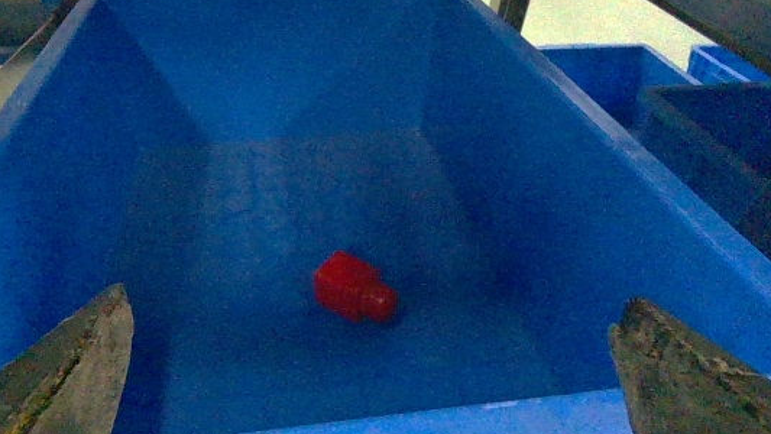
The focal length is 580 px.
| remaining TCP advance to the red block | 24.0 cm |
